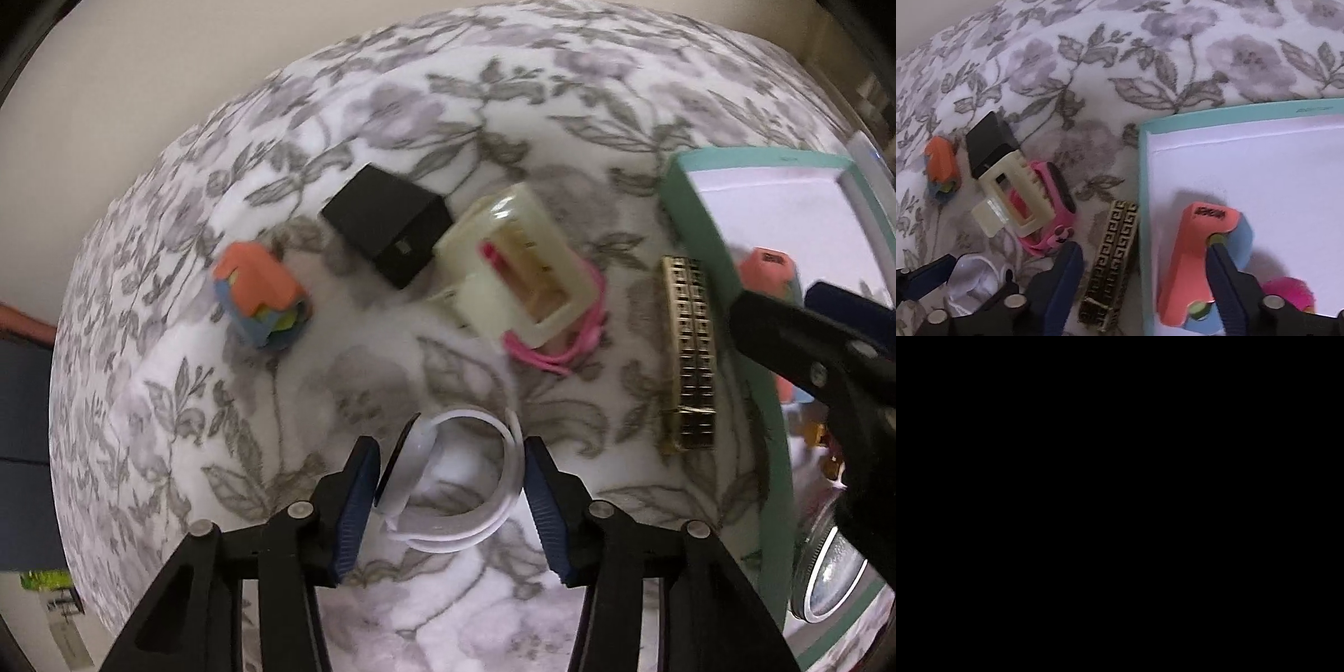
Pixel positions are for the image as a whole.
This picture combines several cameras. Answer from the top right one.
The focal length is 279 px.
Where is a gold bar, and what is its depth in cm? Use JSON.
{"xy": [1112, 271], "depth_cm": 15.5}
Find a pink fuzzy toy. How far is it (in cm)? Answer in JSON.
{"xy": [1295, 292], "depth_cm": 10.9}
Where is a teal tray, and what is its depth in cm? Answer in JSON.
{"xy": [1145, 216], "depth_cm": 14.9}
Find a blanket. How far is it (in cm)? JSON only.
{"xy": [1226, 36], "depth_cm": 21.4}
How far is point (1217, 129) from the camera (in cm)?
17.2
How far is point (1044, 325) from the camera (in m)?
0.069
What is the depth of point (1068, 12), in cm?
28.4
